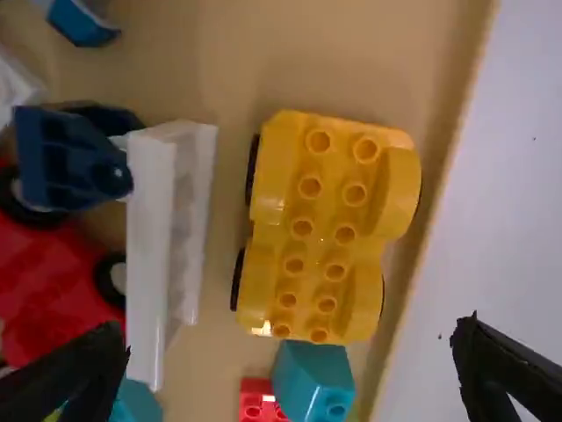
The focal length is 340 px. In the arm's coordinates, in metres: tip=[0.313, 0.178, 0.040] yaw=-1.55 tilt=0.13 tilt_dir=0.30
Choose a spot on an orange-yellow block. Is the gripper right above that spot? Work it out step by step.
Orange-yellow block: pixel (338, 180)
Going straight down, the gripper lands at: (293, 267)
Gap right in the picture: about 0.016 m
Gap up in the picture: about 0.036 m
Picture right, in the arm's axes = (cos(yaw), sin(yaw)) = (cos(-1.55), sin(-1.55)) = (0.021, -1.000)
Picture up, in the arm's axes = (-sin(yaw), cos(yaw)) = (1.000, 0.021)
Move = gap right * picture right + gap up * picture up = 0.016 * (0.021, -1.000) + 0.036 * (1.000, 0.021) = (0.036, -0.015) m
Goal = tip + move = (0.313, 0.178) + (0.036, -0.015) = (0.349, 0.163) m
Length of the move = sqrt(0.036^2 + (-0.015)^2) = 0.039 m
Lined up (within 0.02 m)? 0.039 >= 0.02, so no
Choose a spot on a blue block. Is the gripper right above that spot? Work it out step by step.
Blue block: pixel (313, 378)
Going straight down, the gripper lands at: (293, 267)
Gap right in the picture: about 0.009 m
Gap up in the picture: about -0.058 m
Picture right, in the arm's axes = (cos(yaw), sin(yaw)) = (cos(-1.55), sin(-1.55)) = (0.021, -1.000)
Picture up, in the arm's axes = (-sin(yaw), cos(yaw)) = (1.000, 0.021)
Move = gap right * picture right + gap up * picture up = 0.009 * (0.021, -1.000) + (-0.058) * (1.000, 0.021) = (-0.058, -0.010) m
Goal = tip + move = (0.313, 0.178) + (-0.058, -0.010) = (0.255, 0.168) m
Length of the move = sqrt((-0.058)^2 + (-0.010)^2) = 0.059 m
Lined up (within 0.02 m)? 0.059 >= 0.02, so no
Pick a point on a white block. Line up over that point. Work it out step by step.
White block: pixel (170, 156)
Going straight down, the gripper lands at: (293, 267)
Gap right in the picture: about -0.037 m
Gap up in the picture: about 0.047 m
Picture right, in the arm's axes = (cos(yaw), sin(yaw)) = (cos(-1.55), sin(-1.55)) = (0.021, -1.000)
Picture up, in the arm's axes = (-sin(yaw), cos(yaw)) = (1.000, 0.021)
Move = gap right * picture right + gap up * picture up = -0.037 * (0.021, -1.000) + 0.047 * (1.000, 0.021) = (0.046, 0.038) m
Goal = tip + move = (0.313, 0.178) + (0.046, 0.038) = (0.359, 0.216) m
Length of the move = sqrt(0.046^2 + 0.038^2) = 0.060 m
Lined up before moving (within 0.02 m)? 0.060 >= 0.02, so no
